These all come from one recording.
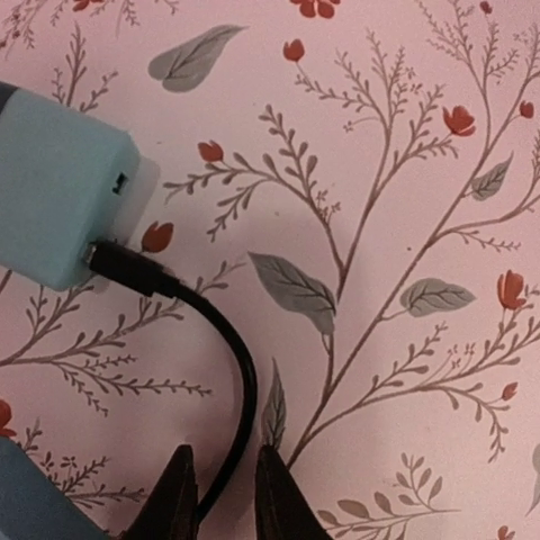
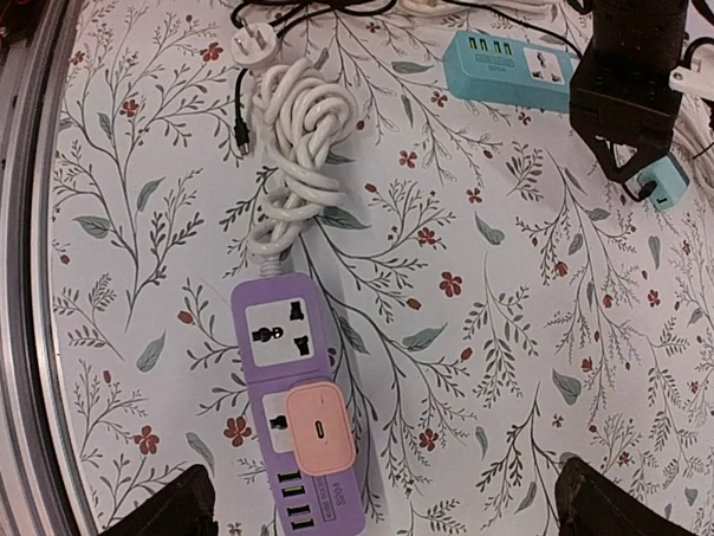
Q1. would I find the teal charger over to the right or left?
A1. right

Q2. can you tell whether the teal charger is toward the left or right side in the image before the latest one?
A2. left

